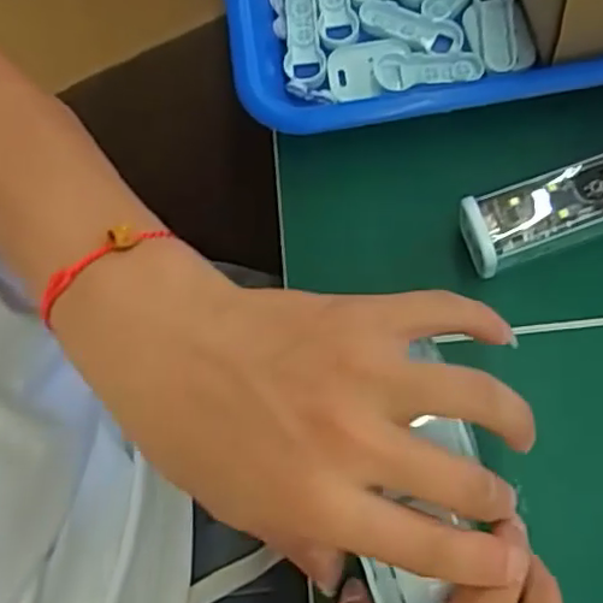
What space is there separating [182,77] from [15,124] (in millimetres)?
287

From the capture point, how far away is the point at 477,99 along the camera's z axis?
282 mm

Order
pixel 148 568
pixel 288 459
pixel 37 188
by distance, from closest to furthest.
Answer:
pixel 288 459 < pixel 37 188 < pixel 148 568

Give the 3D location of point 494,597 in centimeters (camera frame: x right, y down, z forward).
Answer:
(6.2, 9.4, 22.0)

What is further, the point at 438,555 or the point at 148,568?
the point at 148,568

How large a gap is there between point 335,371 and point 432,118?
0.134 metres

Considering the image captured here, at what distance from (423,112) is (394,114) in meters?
0.012

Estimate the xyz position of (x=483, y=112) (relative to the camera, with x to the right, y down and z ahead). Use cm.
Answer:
(7.8, -8.1, 28.3)

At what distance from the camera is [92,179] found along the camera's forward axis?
258 millimetres

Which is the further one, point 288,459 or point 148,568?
point 148,568

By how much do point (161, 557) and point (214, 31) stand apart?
0.364 metres

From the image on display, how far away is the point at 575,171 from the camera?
0.258m

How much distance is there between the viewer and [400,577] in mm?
246

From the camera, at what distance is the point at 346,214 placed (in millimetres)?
317

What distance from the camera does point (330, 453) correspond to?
0.202m

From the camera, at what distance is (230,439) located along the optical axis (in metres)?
0.207

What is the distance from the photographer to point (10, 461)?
10.35 inches

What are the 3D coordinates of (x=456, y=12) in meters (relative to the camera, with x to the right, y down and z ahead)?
(0.074, -0.137, 0.312)

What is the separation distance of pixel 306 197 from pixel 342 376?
12.9 centimetres

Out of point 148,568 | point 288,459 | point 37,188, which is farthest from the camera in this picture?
point 148,568

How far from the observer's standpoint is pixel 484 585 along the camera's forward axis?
219 mm

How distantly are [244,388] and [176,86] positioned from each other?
15.38 inches
